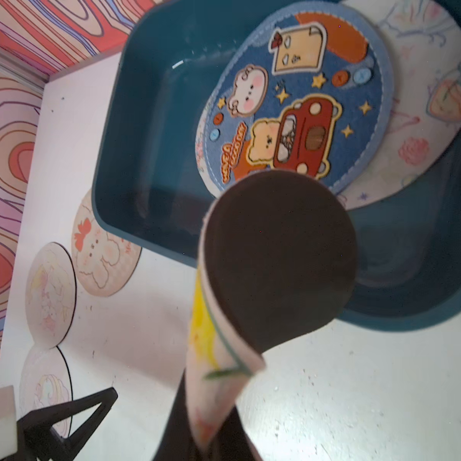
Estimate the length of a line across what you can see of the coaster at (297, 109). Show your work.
True span ≈ 17.9 cm
Opposite edges: (208, 100), (392, 96)
Apparent span = sqrt((392 - 208)^2 + (100 - 96)^2) = 184 px
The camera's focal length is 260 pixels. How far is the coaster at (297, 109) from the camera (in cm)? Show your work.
Distance from the camera = focal length * true span / apparent span = 260 * 17.9 / 184 = 25.3 cm
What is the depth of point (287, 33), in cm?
24.5
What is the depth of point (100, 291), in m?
0.40
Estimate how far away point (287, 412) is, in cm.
23.8
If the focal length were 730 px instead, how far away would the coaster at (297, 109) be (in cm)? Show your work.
Distance from the camera = focal length * true span / apparent span = 730 * 17.9 / 184 = 71.0 cm
